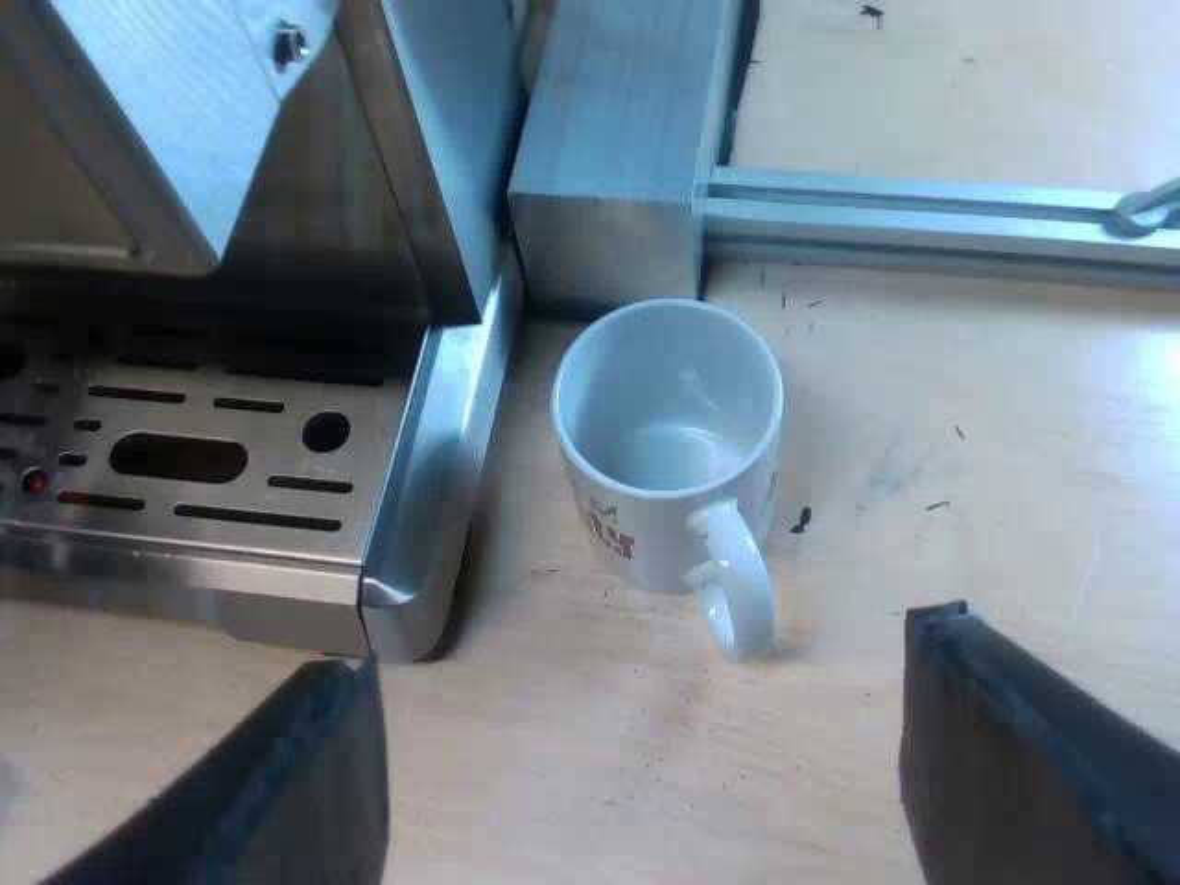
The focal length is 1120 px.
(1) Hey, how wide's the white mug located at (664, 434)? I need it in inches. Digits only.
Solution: 3.0
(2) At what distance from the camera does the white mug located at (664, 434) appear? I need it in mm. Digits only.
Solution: 468
